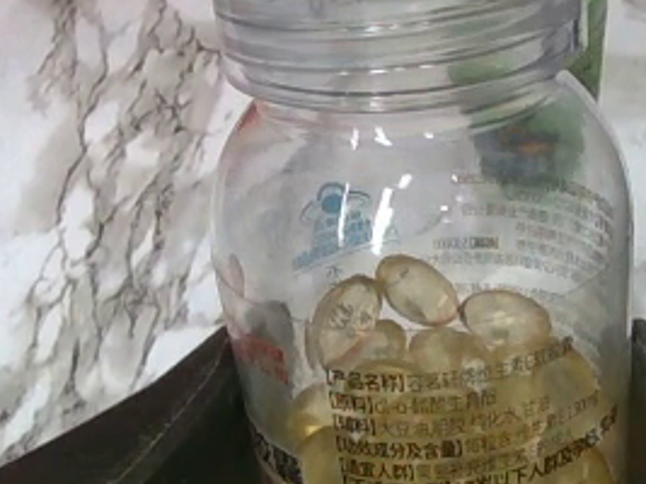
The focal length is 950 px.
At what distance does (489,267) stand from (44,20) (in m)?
0.41

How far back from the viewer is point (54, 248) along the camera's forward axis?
41.3cm

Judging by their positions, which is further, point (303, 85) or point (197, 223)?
point (197, 223)

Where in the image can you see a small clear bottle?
[419, 281]

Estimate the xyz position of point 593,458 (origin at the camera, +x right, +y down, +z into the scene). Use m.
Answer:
(0.032, 0.026, 0.110)

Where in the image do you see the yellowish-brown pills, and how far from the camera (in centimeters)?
[439, 441], 10.2 centimeters

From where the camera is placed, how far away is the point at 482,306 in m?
0.10

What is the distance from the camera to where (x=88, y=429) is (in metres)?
0.10

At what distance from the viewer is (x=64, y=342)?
395mm

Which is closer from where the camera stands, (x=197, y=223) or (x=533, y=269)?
(x=533, y=269)

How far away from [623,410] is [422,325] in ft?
0.12

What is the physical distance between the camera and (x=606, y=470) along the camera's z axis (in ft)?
0.37

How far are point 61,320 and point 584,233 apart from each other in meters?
0.33

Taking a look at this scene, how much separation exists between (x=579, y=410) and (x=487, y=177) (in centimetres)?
3.1

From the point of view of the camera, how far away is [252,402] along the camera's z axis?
0.12m

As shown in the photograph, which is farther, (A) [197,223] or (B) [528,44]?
(A) [197,223]

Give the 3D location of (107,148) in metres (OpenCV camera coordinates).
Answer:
(-0.090, -0.040, 0.428)

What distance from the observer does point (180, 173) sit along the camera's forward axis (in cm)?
41.5

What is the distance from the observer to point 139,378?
382 millimetres
